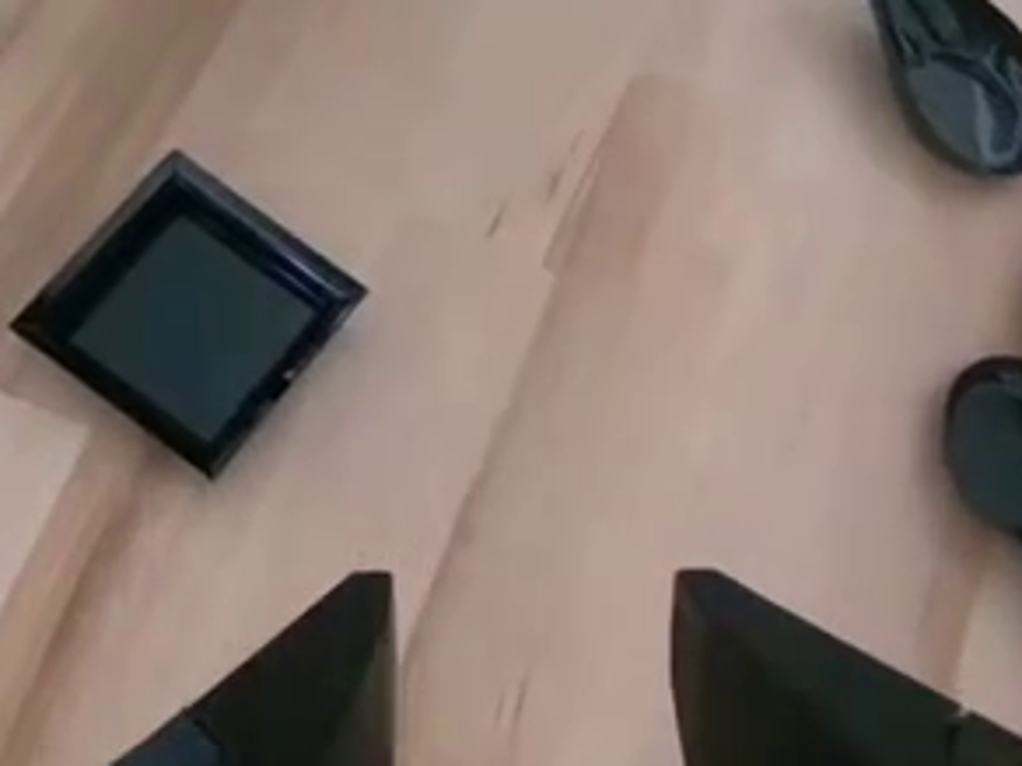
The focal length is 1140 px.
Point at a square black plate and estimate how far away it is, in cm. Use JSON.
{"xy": [194, 306], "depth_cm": 28.8}
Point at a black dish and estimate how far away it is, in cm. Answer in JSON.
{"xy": [971, 85], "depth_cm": 33.6}
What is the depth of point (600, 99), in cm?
33.0
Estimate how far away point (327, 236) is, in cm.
30.6
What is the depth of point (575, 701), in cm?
28.3
